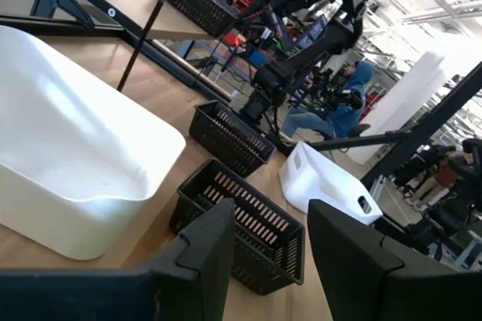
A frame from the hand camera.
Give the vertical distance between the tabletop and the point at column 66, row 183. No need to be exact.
~0 inches
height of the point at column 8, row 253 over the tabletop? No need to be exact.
~0 inches
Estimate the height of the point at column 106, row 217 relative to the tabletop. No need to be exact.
~2 inches
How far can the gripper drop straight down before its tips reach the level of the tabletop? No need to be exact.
~7 inches
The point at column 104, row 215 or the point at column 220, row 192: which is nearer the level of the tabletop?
the point at column 220, row 192
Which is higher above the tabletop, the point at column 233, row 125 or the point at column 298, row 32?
the point at column 298, row 32
